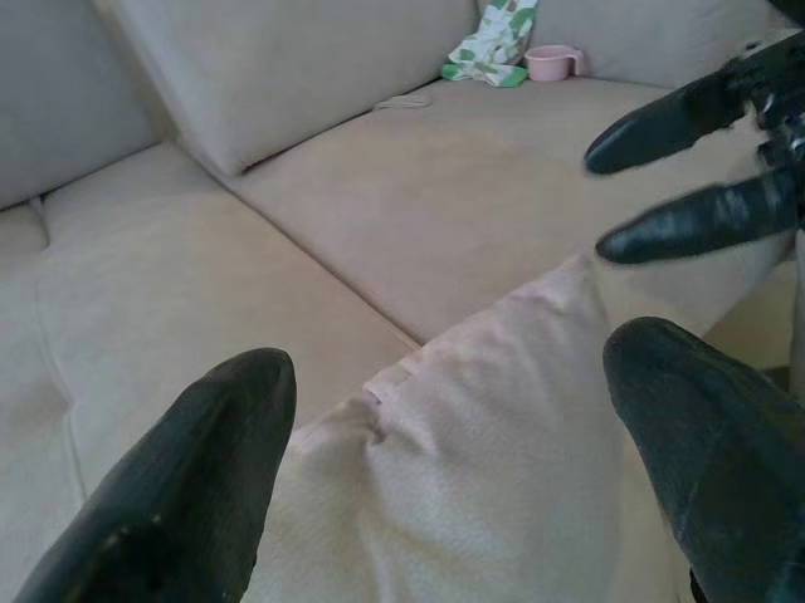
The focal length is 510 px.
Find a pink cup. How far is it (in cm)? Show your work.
Position in the image: (554, 60)
Opposite edges: (527, 62), (584, 62)
Size in the image = 584 - 527 = 57 px
Real size ≈ 9.2 cm
Distance from the camera = focal length · real size / size in the image = 510 · 9.2 / 57 = 82.3 cm
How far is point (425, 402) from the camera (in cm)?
23.5
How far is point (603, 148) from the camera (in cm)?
25.0
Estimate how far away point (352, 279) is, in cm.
56.7
